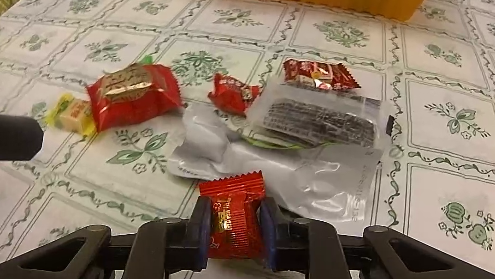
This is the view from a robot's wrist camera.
Towing the red bar wrapper and the small red-wrapped candy at (234, 219) away from the lens together, is the red bar wrapper the trailing one? -> no
If the camera fired its flash, would the red bar wrapper catch more of that light than the small red-wrapped candy at (234, 219)? -> no
Suppose an object were set at the exact midpoint of the red bar wrapper and the big red pastry pack at (133, 95). Would it show up left of the red bar wrapper in the image? -> yes
A gripper sweeps horizontally across the image from the left edge to the right edge. Which does it pass first, the yellow candy at (73, 116) or the dark seaweed-type pack at (321, 123)? -> the yellow candy
